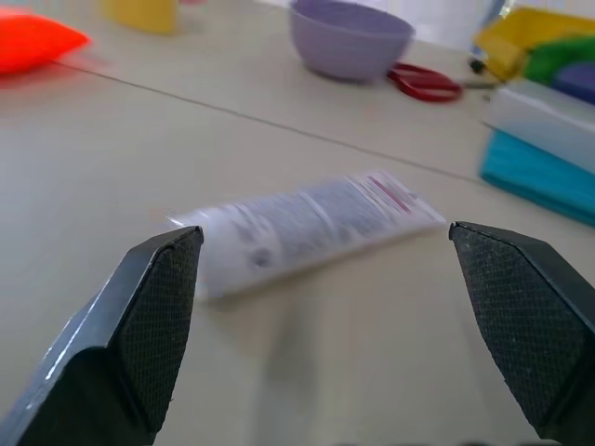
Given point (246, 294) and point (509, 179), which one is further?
point (509, 179)

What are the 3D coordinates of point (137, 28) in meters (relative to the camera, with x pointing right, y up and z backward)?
(-0.188, 0.234, -0.438)

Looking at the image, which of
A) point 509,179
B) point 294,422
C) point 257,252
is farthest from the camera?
point 509,179

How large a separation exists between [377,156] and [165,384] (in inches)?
10.29

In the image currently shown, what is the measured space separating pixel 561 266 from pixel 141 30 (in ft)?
1.630

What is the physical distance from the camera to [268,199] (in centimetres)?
20.8

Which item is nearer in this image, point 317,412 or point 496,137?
point 317,412

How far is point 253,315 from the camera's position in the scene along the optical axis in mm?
157

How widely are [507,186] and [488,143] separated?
61 millimetres

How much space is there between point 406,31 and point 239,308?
392 millimetres

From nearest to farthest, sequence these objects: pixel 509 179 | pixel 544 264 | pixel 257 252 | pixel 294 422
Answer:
pixel 544 264
pixel 294 422
pixel 257 252
pixel 509 179

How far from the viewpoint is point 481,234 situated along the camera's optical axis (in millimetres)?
87

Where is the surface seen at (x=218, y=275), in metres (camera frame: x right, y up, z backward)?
(-0.034, -0.024, -0.166)

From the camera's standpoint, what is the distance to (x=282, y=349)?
0.488 ft

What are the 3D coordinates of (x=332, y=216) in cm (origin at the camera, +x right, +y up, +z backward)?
(2.3, 0.4, -21.3)

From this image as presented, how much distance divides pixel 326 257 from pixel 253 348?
63mm

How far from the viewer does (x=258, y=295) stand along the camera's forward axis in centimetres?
16.5

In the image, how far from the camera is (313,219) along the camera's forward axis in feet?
0.676

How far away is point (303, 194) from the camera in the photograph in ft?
0.721

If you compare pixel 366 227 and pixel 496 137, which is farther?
pixel 496 137

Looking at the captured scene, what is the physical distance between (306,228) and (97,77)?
26.3 centimetres

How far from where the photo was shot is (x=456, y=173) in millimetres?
303

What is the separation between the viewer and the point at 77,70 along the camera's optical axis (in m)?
0.334
